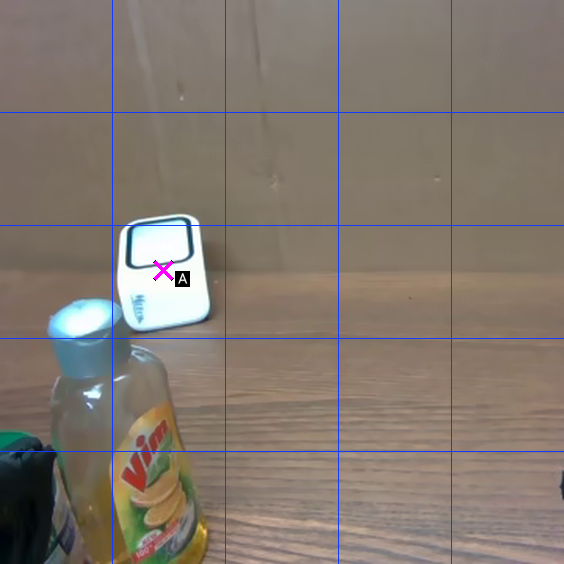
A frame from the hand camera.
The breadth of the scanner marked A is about 9 centimetres.
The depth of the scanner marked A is 53 centimetres.
